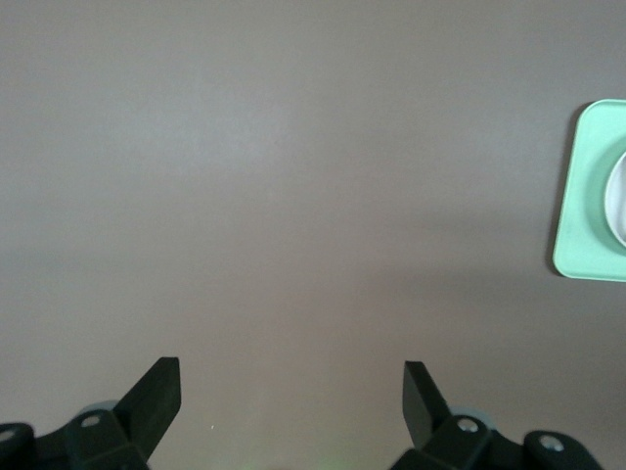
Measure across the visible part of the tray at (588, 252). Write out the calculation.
True size ≈ 26.1 cm
Opposite edges: (589, 106), (589, 278)
Size in the image = 278 - 106 = 172 px
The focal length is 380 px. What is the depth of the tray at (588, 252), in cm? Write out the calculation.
Distance = focal length * true size / size in the image = 380 * 26.1 / 172 = 57.7 cm
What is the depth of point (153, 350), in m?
0.655
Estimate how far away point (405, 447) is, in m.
0.659
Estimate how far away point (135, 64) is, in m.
0.577
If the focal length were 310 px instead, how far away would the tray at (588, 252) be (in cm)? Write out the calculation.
Distance = focal length * true size / size in the image = 310 * 26.1 / 172 = 47.0 cm
